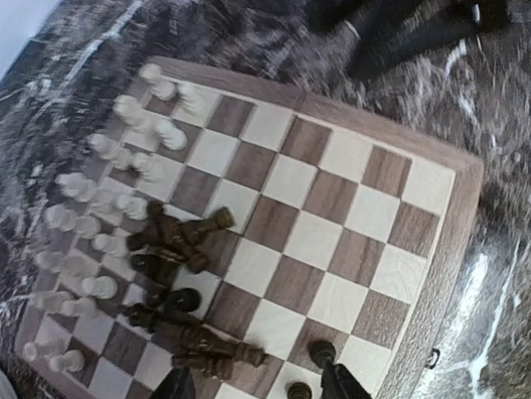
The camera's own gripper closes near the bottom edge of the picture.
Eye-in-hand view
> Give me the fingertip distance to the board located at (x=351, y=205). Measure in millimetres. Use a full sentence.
The straight-line distance between the gripper tips and the board located at (x=351, y=205) is 148 mm.
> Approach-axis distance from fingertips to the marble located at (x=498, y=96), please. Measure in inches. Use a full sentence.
The approach depth from the fingertips to the marble located at (x=498, y=96) is about 7.7 in.
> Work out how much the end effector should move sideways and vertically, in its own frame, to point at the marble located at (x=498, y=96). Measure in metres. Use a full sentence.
To center the marble located at (x=498, y=96) on the tool axis, the gripper moves 0.217 m right and 0.072 m up.
